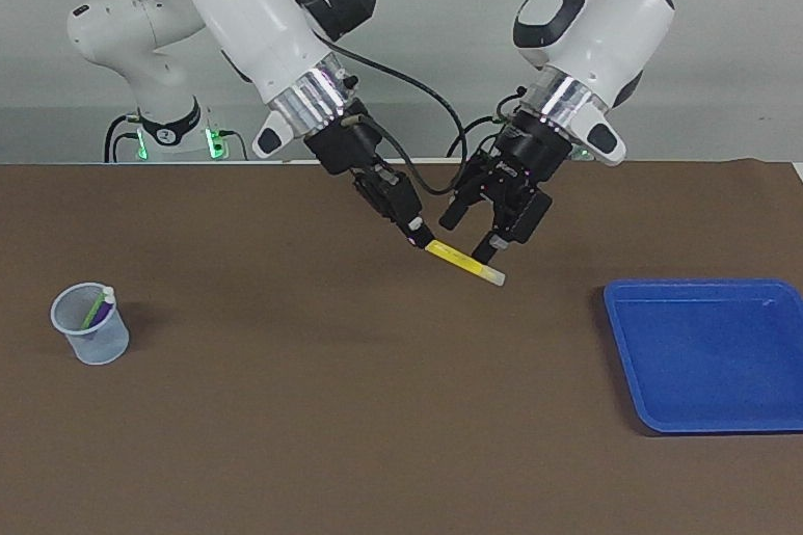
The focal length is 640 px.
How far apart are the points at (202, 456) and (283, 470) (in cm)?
11.7
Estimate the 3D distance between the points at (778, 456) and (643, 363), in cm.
21.7
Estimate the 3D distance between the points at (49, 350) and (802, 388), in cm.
116.1
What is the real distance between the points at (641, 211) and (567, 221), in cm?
14.2
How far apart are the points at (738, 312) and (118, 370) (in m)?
1.00
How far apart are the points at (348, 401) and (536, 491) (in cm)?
29.3
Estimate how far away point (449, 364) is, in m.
0.99
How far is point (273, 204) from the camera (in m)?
1.18
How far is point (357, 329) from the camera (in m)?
1.02
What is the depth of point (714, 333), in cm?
102.0
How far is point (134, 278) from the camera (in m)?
1.07
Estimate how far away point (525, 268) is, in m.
1.10
